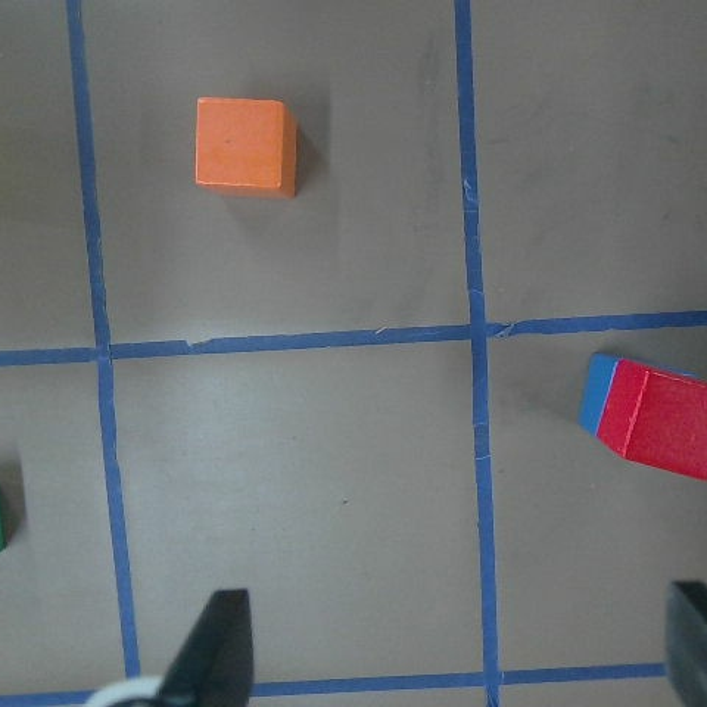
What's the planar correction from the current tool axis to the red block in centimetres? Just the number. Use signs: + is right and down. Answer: [+12.3, -0.5]
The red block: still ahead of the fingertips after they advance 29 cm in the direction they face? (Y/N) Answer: N
